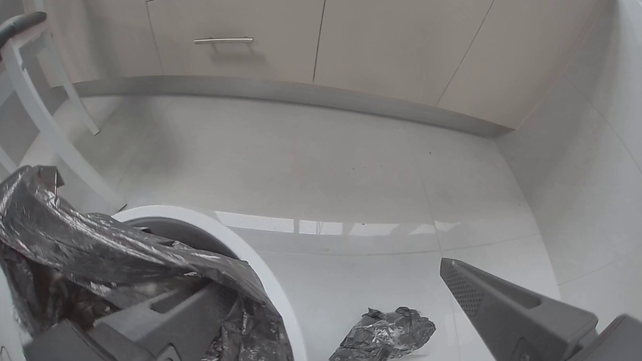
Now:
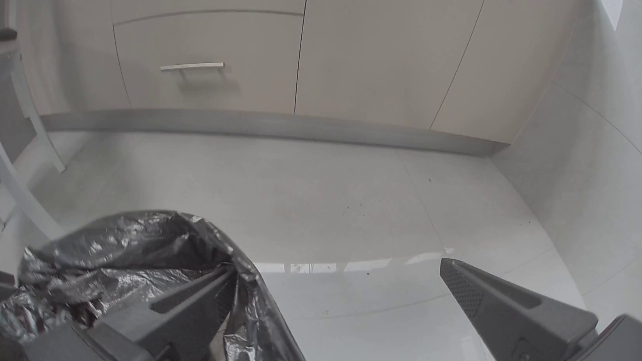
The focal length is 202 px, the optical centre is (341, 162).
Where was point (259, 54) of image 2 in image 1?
[284, 31]
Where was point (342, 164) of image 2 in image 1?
[353, 131]
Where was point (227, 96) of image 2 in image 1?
[253, 66]
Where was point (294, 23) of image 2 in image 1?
[316, 5]
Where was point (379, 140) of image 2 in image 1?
[388, 112]
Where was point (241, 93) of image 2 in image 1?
[267, 64]
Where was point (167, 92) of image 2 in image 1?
[199, 62]
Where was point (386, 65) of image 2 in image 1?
[398, 46]
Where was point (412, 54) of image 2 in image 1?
[424, 38]
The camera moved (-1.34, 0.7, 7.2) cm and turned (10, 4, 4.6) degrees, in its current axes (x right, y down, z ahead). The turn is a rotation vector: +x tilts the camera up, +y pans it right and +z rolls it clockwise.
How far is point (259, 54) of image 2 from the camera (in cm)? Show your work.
Match in image 1: (284, 31)
Lens distortion: too large to triangulate
Estimated depth ≈ 36.3 cm
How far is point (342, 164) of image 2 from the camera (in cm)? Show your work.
Match in image 1: (353, 131)
Lens distortion: small
Without the rotation = (353, 131) rotated by (-10, -4, -4.6) degrees = (338, 166)
Disparity in x = 338 - 342 = -4 px, too small to triangulate
Estimated depth ≈ 53.4 cm
